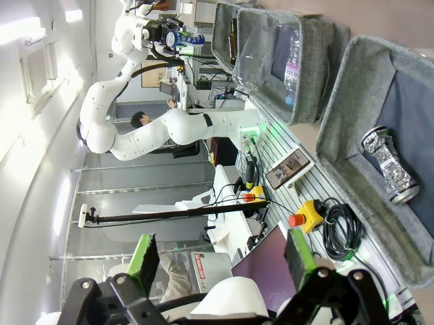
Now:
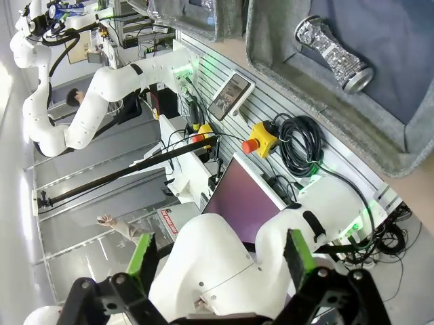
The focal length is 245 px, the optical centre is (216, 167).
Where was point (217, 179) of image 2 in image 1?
[256, 241]
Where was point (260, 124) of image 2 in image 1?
[311, 202]
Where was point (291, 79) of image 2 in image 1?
[348, 179]
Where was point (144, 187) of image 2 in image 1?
[181, 223]
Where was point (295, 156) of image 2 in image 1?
[335, 239]
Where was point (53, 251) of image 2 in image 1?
[76, 254]
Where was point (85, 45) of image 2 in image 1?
[159, 74]
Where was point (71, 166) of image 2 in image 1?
[117, 182]
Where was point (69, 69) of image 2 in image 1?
[140, 92]
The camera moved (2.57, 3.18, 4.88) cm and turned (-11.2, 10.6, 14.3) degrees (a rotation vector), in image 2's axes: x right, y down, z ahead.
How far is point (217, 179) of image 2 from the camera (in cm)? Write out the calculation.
In image 1: (256, 241)
Lens distortion: small
Corrected for the turn = (256, 241) rotated by (11.2, -10.6, -14.3) degrees = (220, 185)
Parallax in y = 185 - 179 = 6 px, too small to triangulate
Estimated depth ≈ 96.7 cm
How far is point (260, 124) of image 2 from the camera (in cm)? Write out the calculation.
In image 1: (311, 202)
Lens distortion: too large to triangulate
Estimated depth ≈ 68.1 cm
